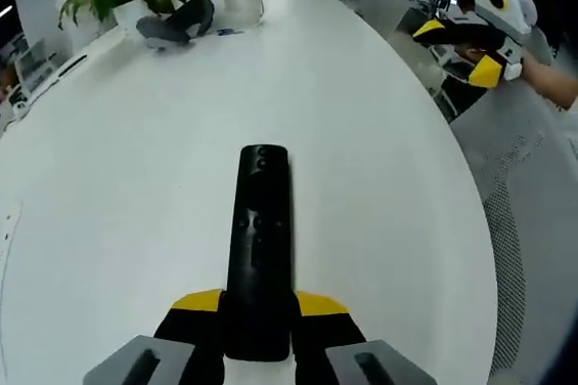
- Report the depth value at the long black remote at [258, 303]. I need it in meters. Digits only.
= 0.100
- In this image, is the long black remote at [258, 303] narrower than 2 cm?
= No.
